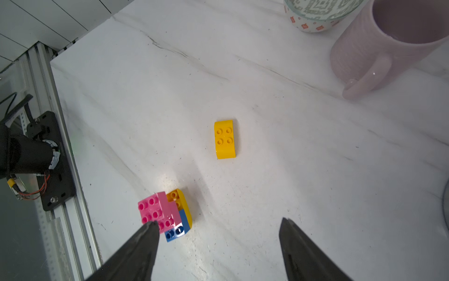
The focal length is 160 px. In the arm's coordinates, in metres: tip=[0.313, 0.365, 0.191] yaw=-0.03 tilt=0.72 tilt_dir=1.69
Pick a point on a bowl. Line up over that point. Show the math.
Bowl: at (314, 20)
Spot straight below the gripper: (232, 200)
Offset right in the picture ≈ 0.133 m
Offset up in the picture ≈ 0.253 m
Picture right, in the arm's axes = (cos(yaw), sin(yaw)) = (cos(-0.03), sin(-0.03)) = (1.000, -0.030)
Picture up, in the arm's axes = (-sin(yaw), cos(yaw)) = (0.030, 1.000)
Move = offset right × picture right + offset up × picture up = 0.133 × (1.000, -0.030) + 0.253 × (0.030, 1.000) = (0.141, 0.249) m
Goal = tip + move = (0.313, 0.365) + (0.141, 0.249) = (0.454, 0.614) m
Distance to move = √(0.141² + 0.249²) = 0.286 m
Already lined up (within 0.02 m)? 0.286 ≥ 0.02, so no
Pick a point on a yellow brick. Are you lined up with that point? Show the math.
Yellow brick: at (225, 148)
Spot straight below the gripper: (232, 200)
Offset right in the picture ≈ -0.009 m
Offset up in the picture ≈ 0.077 m
Picture right, in the arm's axes = (cos(yaw), sin(yaw)) = (cos(-0.03), sin(-0.03)) = (1.000, -0.030)
Picture up, in the arm's axes = (-sin(yaw), cos(yaw)) = (0.030, 1.000)
Move = offset right × picture right + offset up × picture up = -0.009 × (1.000, -0.030) + 0.077 × (0.030, 1.000) = (-0.007, 0.077) m
Goal = tip + move = (0.313, 0.365) + (-0.007, 0.077) = (0.306, 0.442) m
Distance to move = √((-0.007)² + 0.077²) = 0.077 m
Lined up (within 0.02 m)? 0.077 ≥ 0.02, so no
